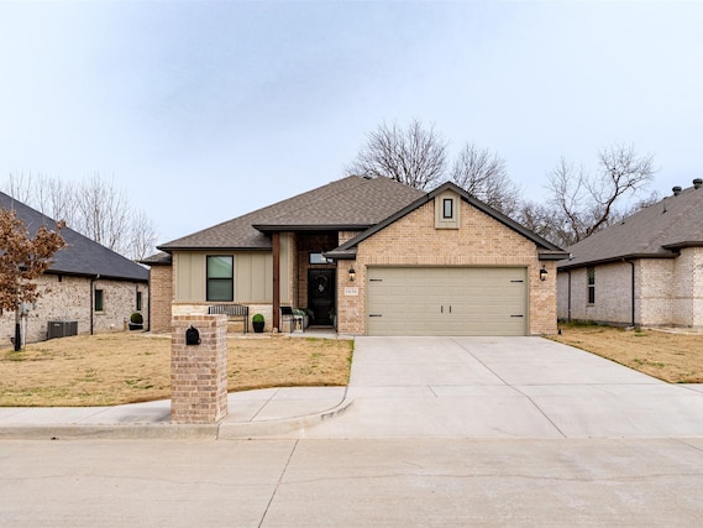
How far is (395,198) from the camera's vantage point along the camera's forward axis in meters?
21.2

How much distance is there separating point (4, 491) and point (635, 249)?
20.9 meters

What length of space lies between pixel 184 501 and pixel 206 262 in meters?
15.6

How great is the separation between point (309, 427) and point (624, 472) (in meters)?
3.86

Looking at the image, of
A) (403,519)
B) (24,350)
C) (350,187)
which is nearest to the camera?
(403,519)

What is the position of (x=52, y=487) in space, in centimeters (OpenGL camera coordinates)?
(-288, -215, -501)

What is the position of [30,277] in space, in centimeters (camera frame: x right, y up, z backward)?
(-877, -37, -1421)

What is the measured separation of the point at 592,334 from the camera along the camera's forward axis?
62.1 ft

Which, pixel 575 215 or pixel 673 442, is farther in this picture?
pixel 575 215

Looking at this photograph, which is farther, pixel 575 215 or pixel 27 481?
pixel 575 215

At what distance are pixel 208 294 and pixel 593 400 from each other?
14520mm

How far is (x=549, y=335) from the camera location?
54.3ft

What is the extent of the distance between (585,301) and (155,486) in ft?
77.4

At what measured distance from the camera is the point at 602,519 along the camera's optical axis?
13.9ft

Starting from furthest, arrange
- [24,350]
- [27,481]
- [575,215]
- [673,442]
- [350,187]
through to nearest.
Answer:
1. [575,215]
2. [350,187]
3. [24,350]
4. [673,442]
5. [27,481]

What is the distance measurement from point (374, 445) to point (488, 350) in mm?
7997

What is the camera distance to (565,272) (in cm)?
2735

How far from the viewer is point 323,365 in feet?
37.5

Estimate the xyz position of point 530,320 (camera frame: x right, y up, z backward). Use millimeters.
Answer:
(5833, -1849, -16750)

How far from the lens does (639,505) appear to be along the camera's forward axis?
4.52 m

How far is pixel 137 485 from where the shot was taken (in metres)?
5.05

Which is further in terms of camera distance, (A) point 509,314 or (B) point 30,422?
(A) point 509,314

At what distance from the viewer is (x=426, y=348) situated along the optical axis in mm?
14158
